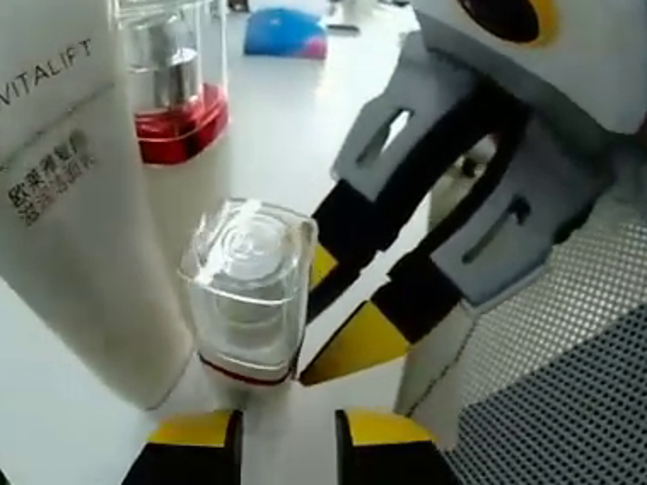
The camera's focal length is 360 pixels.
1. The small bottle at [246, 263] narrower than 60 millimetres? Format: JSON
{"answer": true}
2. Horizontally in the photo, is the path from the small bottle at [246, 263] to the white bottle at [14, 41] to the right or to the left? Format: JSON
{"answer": "left"}
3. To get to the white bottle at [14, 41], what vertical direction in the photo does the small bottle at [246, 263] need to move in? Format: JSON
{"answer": "up"}
